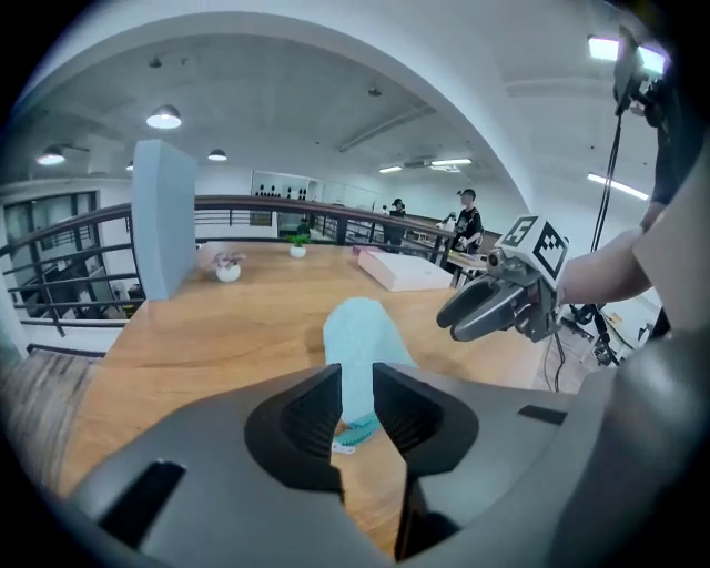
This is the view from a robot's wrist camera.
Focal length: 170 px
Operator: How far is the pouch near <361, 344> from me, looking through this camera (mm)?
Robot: 237 mm, roughly.
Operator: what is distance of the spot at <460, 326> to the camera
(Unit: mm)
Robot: Roughly 175 mm.
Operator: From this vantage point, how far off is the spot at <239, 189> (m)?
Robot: Close to 4.741 m.
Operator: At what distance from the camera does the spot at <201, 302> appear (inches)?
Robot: Roughly 11.1 in from the viewpoint.
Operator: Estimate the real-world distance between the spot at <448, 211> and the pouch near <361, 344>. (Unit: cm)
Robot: Straight line: 605.6 cm.
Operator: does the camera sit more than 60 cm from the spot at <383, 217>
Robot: Yep.
